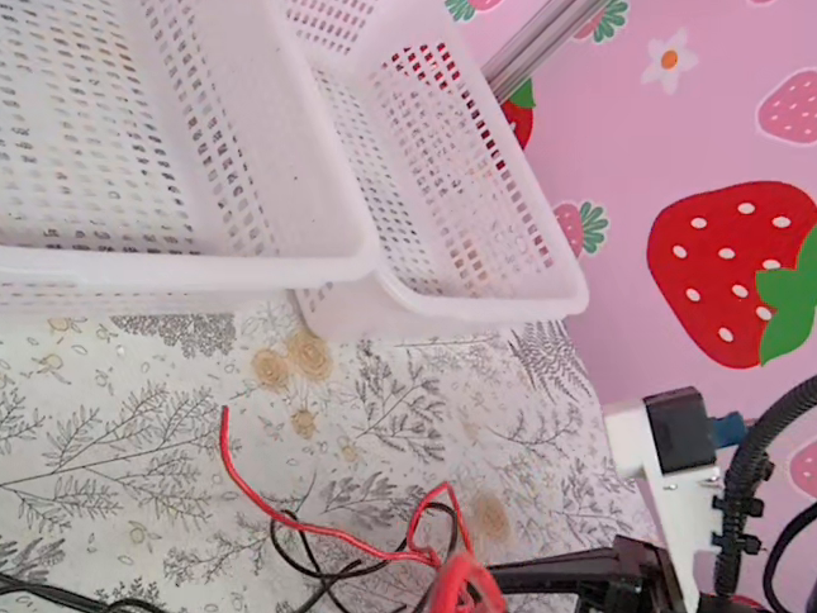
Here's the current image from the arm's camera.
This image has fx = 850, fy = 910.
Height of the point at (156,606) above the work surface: 0.0cm.
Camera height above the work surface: 38.0cm.
